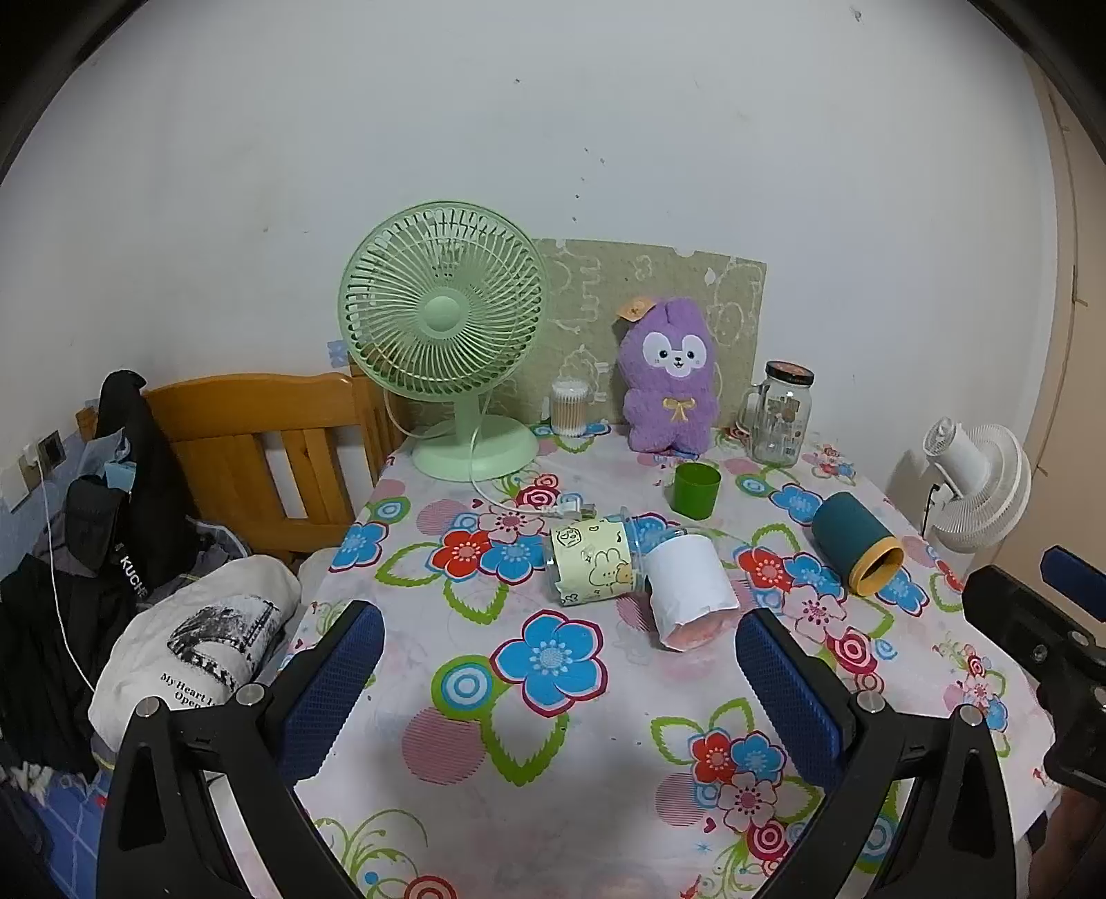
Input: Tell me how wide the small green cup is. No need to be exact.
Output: Close to 49 millimetres.
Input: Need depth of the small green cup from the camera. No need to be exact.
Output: The depth is 466 millimetres.
